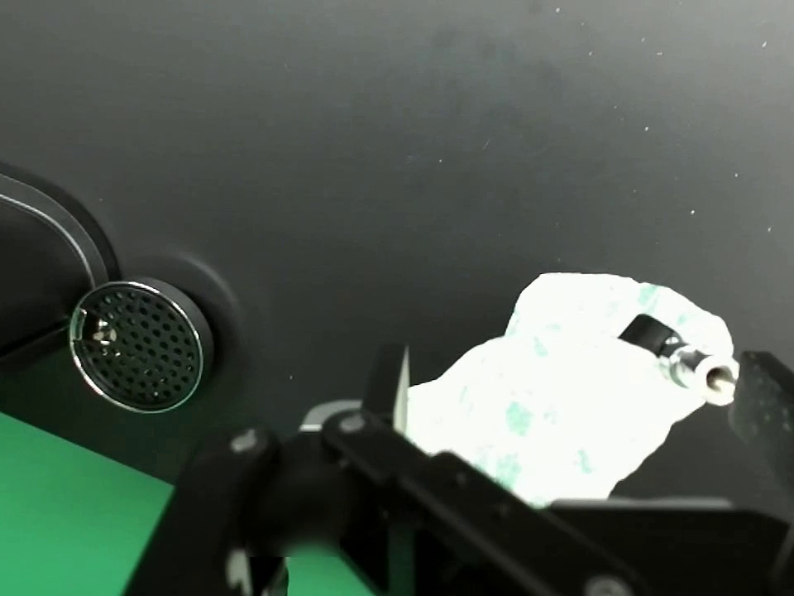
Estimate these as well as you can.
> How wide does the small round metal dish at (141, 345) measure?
approximately 9.3 cm
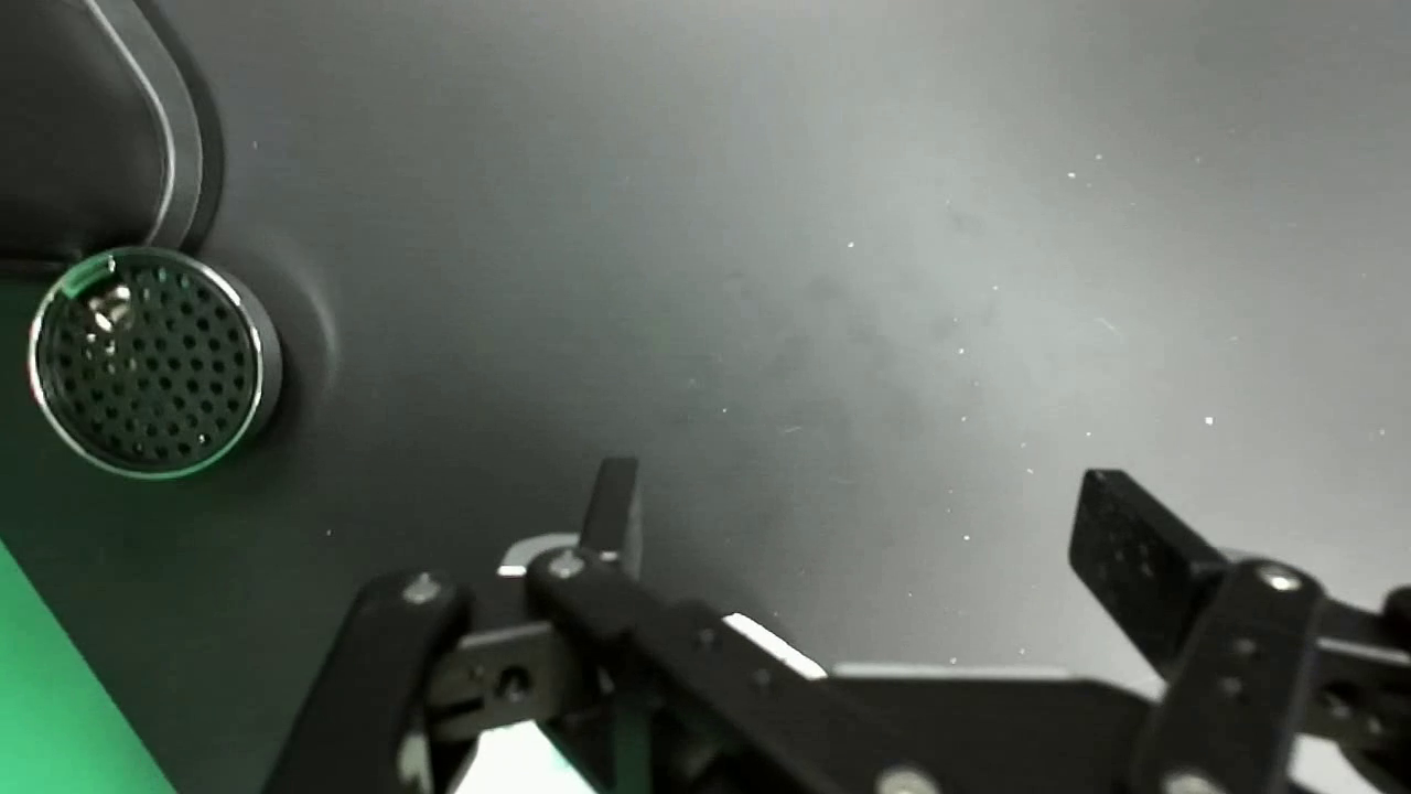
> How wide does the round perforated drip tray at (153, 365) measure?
approximately 9.4 cm
